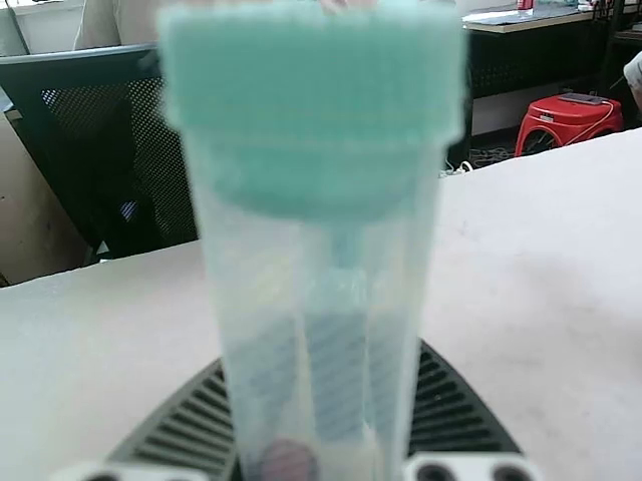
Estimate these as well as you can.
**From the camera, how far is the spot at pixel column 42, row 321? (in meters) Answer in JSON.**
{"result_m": 0.412}

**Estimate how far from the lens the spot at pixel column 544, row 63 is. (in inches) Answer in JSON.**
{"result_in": 79.8}

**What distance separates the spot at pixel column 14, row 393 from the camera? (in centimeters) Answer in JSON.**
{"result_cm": 33.7}

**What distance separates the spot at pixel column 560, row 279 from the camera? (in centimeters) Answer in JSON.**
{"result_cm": 31.7}

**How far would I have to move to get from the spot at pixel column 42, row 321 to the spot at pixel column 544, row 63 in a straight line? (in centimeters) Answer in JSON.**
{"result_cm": 221.5}

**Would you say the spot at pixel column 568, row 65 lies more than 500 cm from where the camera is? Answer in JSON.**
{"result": false}

